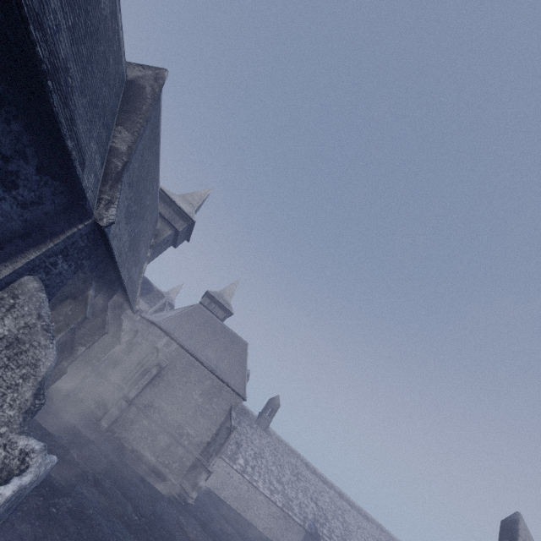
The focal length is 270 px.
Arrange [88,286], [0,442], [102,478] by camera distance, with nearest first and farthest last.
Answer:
1. [0,442]
2. [88,286]
3. [102,478]

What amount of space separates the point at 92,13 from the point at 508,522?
1377 inches

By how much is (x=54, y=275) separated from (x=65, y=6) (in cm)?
726

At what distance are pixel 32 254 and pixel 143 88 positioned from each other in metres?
7.79

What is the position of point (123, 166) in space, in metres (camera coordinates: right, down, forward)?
(-5.05, -3.56, 9.31)

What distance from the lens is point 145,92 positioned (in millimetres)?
10836

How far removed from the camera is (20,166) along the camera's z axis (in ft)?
19.6

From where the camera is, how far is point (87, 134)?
705 cm

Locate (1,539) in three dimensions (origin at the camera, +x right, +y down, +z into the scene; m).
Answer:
(-6.58, 6.58, 6.61)

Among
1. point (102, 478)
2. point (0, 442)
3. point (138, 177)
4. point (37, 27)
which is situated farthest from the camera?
point (102, 478)

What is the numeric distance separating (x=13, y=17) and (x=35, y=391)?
7.81 meters

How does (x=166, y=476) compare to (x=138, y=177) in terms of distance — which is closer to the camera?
(x=138, y=177)

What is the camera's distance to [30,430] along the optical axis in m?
12.0

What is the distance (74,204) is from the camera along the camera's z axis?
326 inches

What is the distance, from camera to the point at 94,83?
711 cm

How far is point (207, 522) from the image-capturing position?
1892 cm

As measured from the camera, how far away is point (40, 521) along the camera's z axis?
26.2 ft

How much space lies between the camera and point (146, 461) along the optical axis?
19266mm

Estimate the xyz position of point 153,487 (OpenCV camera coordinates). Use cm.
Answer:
(-741, 1371, 1711)

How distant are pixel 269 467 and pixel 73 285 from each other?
1350 inches

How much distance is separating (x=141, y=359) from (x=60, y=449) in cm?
999

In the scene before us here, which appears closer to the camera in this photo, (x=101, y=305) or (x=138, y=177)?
(x=138, y=177)

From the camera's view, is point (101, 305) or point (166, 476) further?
point (166, 476)
